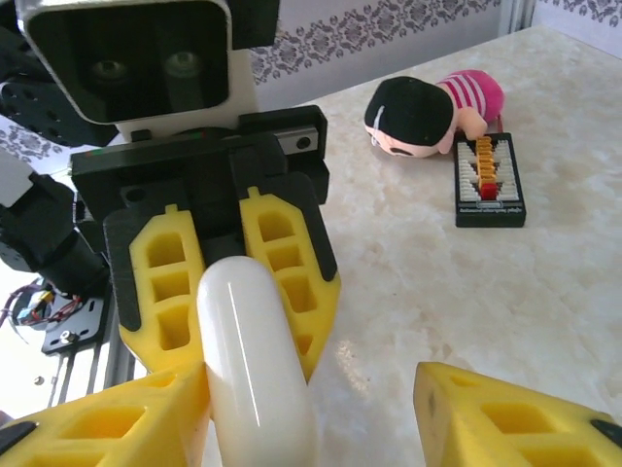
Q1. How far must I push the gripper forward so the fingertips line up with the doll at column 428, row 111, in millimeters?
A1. 382 mm.

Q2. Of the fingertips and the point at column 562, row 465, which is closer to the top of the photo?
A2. The fingertips.

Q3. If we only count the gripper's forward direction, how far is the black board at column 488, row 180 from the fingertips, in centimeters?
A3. 32.9 cm.

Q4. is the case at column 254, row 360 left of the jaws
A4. Yes.

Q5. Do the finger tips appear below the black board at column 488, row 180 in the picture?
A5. Yes.

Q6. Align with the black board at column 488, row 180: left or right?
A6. Right.

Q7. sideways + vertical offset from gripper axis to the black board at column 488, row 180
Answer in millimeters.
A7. 193 mm to the right and 51 mm down.

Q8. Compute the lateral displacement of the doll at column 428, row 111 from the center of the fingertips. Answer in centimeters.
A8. 13.3 cm to the right.

